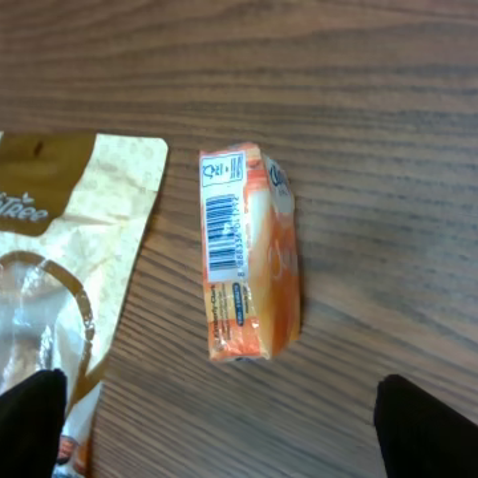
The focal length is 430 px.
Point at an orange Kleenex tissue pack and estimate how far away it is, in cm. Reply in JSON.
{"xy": [251, 283], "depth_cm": 14.4}
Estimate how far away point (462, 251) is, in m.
0.171
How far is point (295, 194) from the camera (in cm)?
19.6
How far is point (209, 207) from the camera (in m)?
0.151
